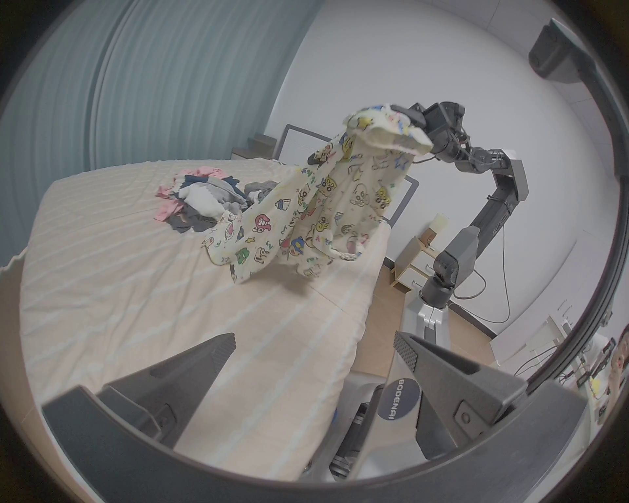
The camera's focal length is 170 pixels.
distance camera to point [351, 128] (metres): 0.176
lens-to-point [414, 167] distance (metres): 1.225
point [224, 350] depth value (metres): 0.083
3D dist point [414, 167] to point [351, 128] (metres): 1.445
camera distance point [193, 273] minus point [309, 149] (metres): -1.223
